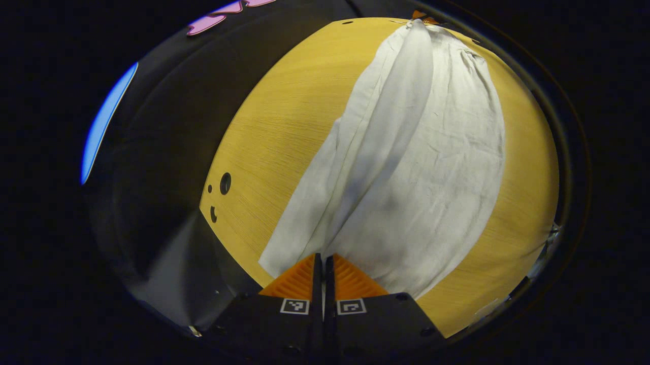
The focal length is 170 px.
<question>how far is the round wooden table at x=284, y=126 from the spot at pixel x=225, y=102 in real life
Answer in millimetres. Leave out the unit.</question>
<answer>261</answer>
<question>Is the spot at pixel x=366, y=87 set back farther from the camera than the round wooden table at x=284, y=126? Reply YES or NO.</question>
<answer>NO</answer>
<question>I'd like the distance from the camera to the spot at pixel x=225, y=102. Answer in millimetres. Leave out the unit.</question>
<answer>339</answer>
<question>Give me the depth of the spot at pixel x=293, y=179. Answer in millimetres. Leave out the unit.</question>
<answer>237</answer>
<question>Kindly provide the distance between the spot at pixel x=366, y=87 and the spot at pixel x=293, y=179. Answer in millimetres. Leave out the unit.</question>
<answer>197</answer>
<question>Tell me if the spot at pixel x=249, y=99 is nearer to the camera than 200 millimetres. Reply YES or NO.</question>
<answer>NO</answer>
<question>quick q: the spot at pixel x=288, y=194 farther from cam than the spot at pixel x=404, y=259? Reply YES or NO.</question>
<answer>YES</answer>
